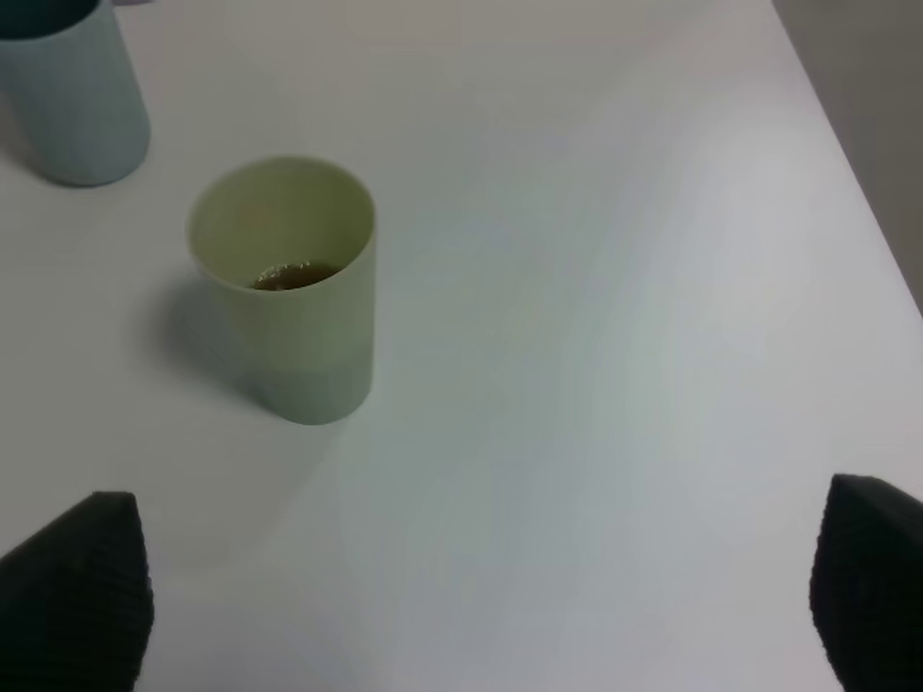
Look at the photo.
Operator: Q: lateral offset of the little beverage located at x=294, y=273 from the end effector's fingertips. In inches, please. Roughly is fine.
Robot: Close to 3 inches left.
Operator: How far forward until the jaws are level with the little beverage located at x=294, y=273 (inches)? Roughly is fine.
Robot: 10 inches along the approach axis.
